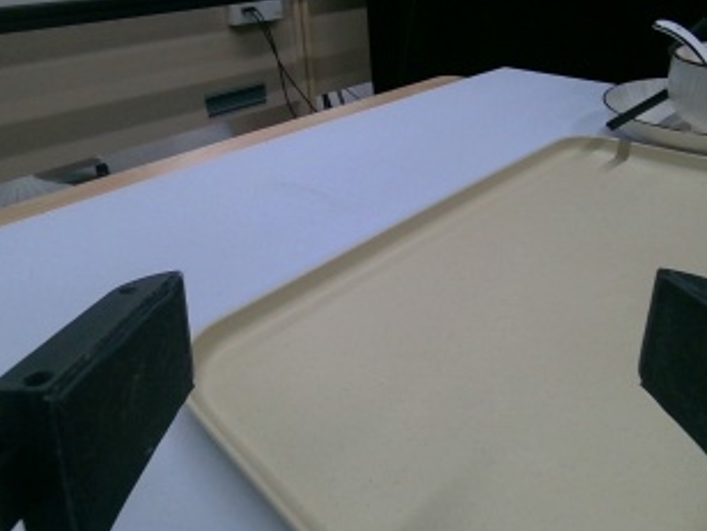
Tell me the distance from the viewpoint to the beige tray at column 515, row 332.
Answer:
The beige tray at column 515, row 332 sits about 23.0 centimetres away.
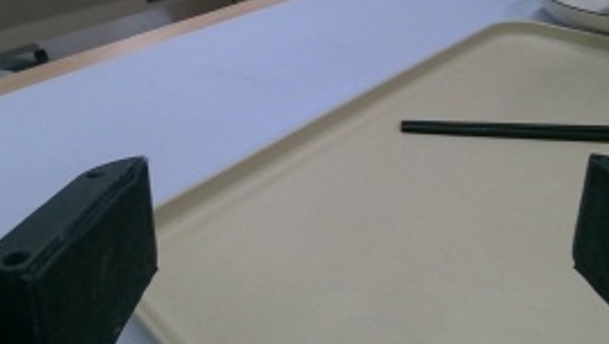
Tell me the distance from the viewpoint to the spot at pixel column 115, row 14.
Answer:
The spot at pixel column 115, row 14 sits about 141.3 centimetres away.
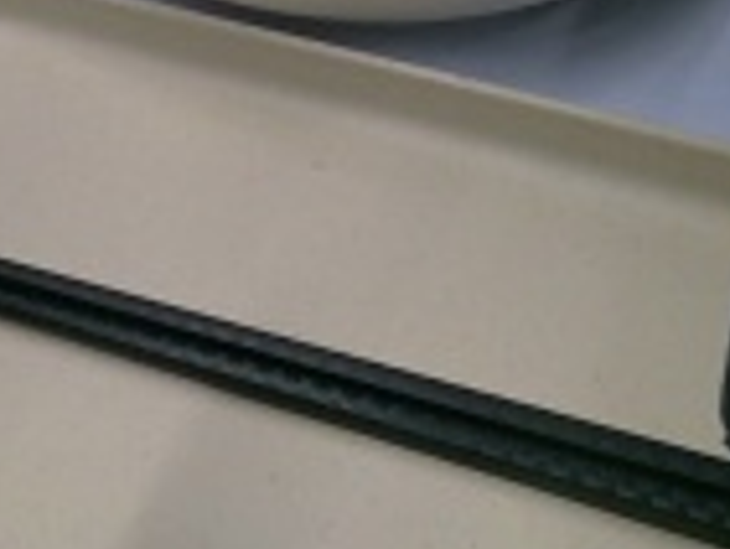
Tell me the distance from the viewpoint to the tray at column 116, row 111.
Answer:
The tray at column 116, row 111 sits about 22.6 centimetres away.
